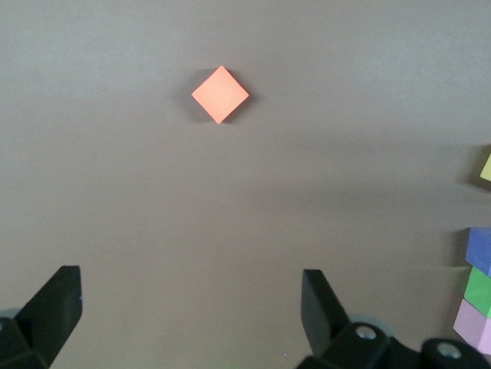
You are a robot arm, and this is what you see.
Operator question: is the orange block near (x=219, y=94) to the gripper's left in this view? no
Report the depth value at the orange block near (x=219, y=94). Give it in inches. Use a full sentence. In this image, the depth of the orange block near (x=219, y=94) is roughly 21.8 inches.
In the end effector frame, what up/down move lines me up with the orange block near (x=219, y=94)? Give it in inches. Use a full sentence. Seen from the wrist camera, the orange block near (x=219, y=94) sits off the gripper axis vertically, at 4.1 inches up.
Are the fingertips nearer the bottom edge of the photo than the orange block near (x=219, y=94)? Yes.
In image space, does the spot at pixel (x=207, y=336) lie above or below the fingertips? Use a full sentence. The spot at pixel (x=207, y=336) appears below the fingertips in the image.
